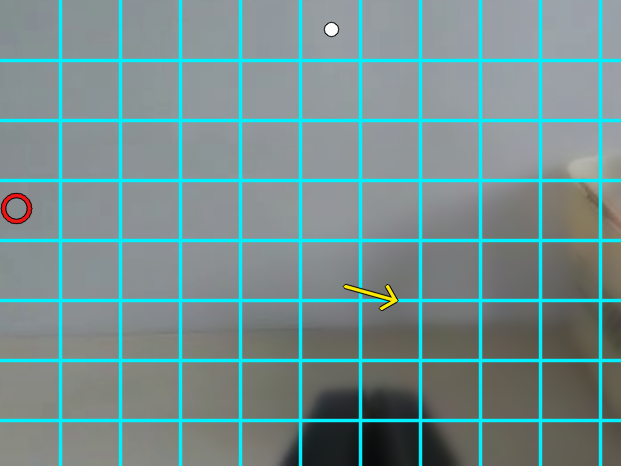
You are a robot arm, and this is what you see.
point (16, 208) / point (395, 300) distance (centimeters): 30.3
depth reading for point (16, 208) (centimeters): 68.9
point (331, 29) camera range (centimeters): 63.3
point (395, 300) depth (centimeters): 71.8
